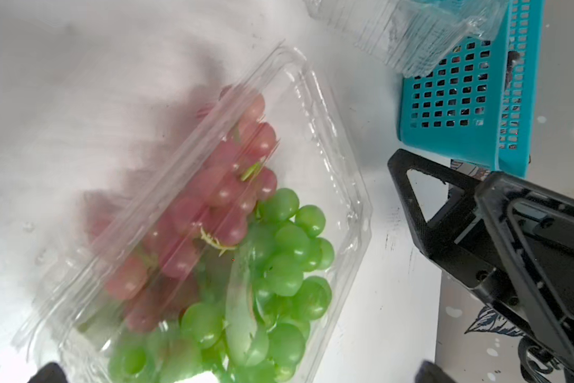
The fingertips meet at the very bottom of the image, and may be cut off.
Looking at this frame, should the TCP go left to align with the turquoise basket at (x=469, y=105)?
Answer: No.
